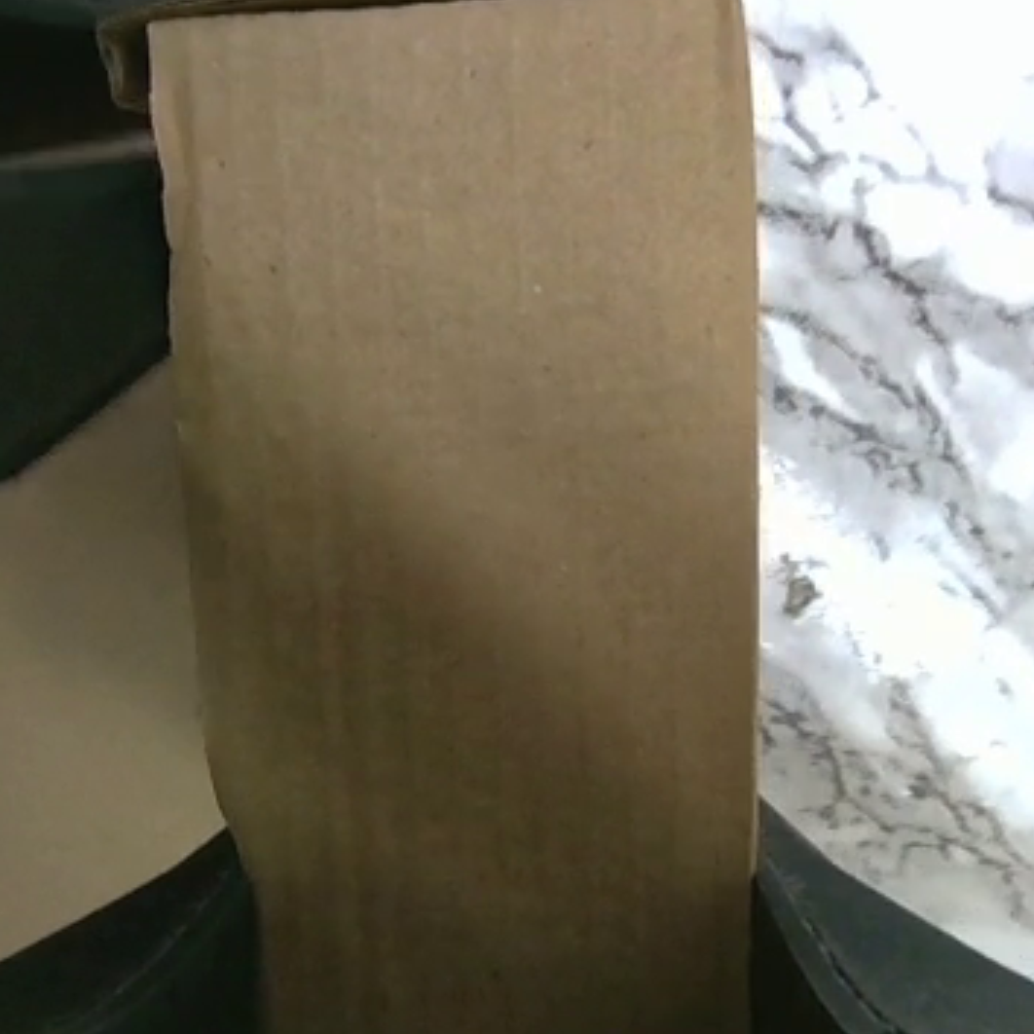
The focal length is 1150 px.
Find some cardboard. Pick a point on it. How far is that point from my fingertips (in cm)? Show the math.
Where the fingertips would meet: pixel (512, 789), depth: about 14.9 cm
Cardboard: pixel (465, 179), depth: about 9.4 cm
Forward = object depth - fingertip depth = 9.4 - 14.9 = -5.5 cm
Right of the fingertips: about -0.2 cm
Down from the fingertips: about -5.7 cm
Distance = sqrt(forward^2 + right^2 + down^2) = sqrt((-5.5)^2 + (-0.2)^2 + (-5.7)^2) = 7.9 cm
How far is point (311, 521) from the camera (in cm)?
9.9
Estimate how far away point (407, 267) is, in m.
0.10
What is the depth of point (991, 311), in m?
0.19
